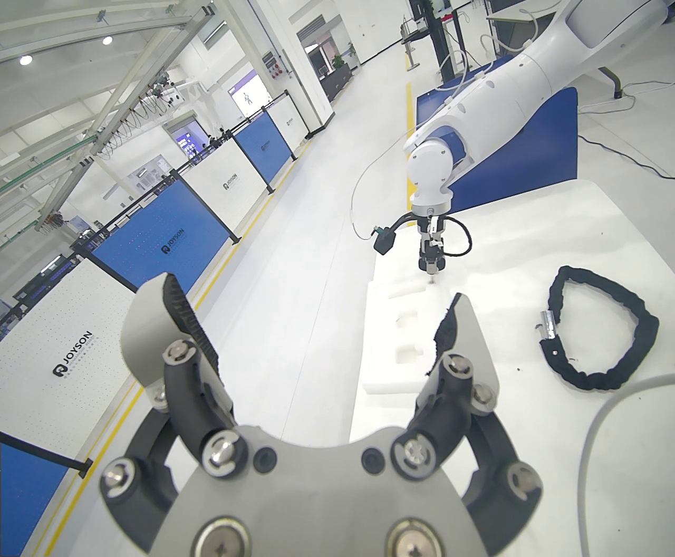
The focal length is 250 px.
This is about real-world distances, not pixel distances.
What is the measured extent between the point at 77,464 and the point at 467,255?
114.35 inches

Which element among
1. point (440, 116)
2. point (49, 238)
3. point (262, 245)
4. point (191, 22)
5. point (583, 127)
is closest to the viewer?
point (440, 116)

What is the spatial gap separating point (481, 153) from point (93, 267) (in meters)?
2.92

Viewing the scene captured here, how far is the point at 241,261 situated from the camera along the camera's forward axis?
10.222ft

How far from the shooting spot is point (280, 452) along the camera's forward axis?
0.06 m

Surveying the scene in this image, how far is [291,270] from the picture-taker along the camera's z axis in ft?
7.64

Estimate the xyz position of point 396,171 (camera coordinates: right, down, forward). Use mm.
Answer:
(759, -1162, 2585)

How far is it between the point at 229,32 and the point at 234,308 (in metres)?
6.75

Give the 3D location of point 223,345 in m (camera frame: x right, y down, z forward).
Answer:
(-0.833, 0.516, 2.096)

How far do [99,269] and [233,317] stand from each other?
1.30 metres

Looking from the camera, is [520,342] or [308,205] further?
[308,205]

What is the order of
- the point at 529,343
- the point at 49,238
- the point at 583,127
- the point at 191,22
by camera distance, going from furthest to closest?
the point at 49,238 > the point at 191,22 > the point at 583,127 > the point at 529,343

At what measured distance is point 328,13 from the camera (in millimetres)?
5768

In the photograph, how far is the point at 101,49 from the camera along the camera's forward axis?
4.39 m

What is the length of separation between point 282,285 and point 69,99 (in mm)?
6404

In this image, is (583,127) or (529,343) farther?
(583,127)

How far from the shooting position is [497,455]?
7.0cm

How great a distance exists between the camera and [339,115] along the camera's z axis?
5.92 m

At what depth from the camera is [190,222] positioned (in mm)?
3125

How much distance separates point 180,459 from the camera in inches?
57.71

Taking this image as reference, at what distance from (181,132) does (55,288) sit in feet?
19.20

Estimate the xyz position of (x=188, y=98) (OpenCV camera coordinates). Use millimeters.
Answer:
(-3355, -4618, 6022)

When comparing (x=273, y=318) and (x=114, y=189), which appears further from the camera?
(x=114, y=189)
